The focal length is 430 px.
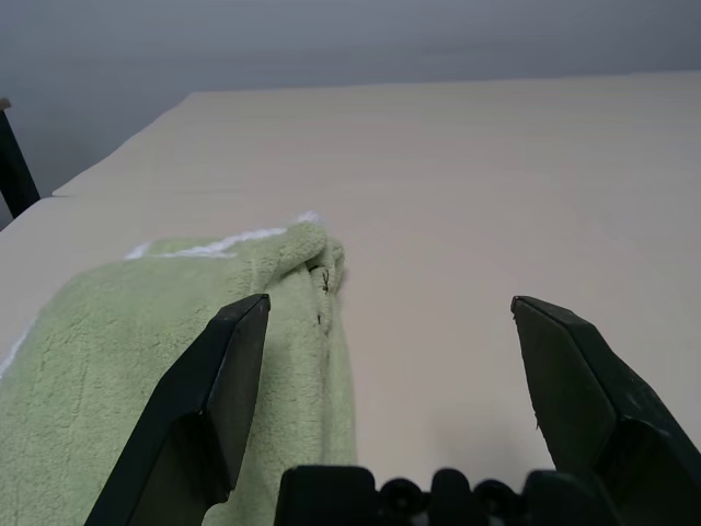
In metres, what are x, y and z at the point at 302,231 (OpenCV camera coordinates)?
(-0.024, -0.021, 0.230)

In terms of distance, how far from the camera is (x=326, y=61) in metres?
0.841

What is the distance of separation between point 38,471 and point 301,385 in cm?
8.6

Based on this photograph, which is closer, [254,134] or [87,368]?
[87,368]

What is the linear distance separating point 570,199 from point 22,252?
0.428 metres

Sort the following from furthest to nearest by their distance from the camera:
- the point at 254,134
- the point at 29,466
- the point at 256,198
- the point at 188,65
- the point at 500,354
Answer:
1. the point at 188,65
2. the point at 254,134
3. the point at 256,198
4. the point at 500,354
5. the point at 29,466

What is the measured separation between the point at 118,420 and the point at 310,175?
325mm

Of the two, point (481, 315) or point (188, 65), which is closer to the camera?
point (481, 315)

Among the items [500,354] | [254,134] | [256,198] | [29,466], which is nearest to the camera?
[29,466]

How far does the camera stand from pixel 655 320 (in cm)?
22.7

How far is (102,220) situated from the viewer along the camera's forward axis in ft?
1.161

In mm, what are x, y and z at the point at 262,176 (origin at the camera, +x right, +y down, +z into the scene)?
(-86, -94, 432)

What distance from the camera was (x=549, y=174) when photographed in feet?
1.359

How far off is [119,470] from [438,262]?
9.43 inches

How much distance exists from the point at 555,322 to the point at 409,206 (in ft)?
0.896

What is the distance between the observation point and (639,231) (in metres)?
0.311

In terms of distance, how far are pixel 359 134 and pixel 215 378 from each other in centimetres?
52.3

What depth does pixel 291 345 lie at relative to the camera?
16.1cm

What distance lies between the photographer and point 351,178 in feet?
1.383

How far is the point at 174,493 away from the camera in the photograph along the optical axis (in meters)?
0.071

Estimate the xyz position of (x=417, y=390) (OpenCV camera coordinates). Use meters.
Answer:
(0.031, 0.053, 0.193)

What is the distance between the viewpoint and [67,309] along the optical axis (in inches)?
6.72

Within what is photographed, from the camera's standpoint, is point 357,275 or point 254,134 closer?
point 357,275
